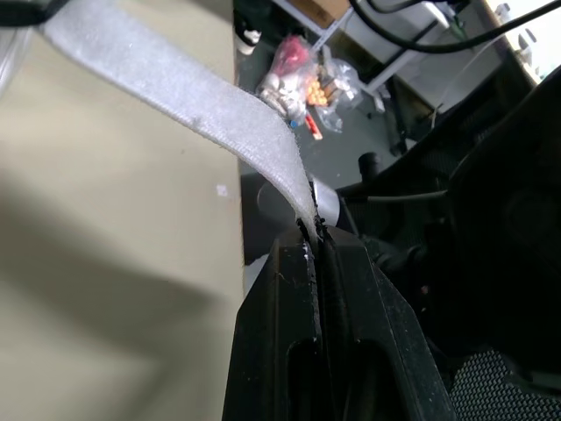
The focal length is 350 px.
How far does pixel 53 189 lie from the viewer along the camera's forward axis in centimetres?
10.9

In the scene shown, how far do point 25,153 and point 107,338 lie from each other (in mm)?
64

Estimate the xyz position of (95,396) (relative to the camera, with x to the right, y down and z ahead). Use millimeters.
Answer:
(-50, 50, 92)

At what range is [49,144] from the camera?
0.114m

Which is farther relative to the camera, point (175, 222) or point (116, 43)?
point (175, 222)

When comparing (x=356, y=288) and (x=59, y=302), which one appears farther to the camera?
(x=59, y=302)

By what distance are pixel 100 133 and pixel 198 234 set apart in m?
0.052

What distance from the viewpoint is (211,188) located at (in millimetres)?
150

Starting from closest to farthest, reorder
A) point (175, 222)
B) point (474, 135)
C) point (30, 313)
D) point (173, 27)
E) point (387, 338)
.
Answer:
point (387, 338) < point (30, 313) < point (175, 222) < point (173, 27) < point (474, 135)

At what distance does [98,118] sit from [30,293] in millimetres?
68

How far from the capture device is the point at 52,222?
0.343ft

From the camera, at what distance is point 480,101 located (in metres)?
0.412

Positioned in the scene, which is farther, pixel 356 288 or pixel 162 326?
pixel 162 326

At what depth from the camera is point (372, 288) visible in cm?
6.7

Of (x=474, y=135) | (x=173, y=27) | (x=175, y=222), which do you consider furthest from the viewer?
(x=474, y=135)

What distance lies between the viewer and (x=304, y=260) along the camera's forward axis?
2.85 inches

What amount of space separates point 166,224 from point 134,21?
77 millimetres

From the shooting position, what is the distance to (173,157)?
144 millimetres

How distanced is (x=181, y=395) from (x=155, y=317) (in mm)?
25

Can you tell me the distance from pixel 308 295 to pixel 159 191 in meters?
0.089

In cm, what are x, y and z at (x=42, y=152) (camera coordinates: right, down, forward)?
(-7.8, -1.9, 11.2)

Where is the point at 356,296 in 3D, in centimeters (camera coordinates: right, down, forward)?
(1.4, 1.6, 6.5)

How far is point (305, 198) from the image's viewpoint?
81 mm
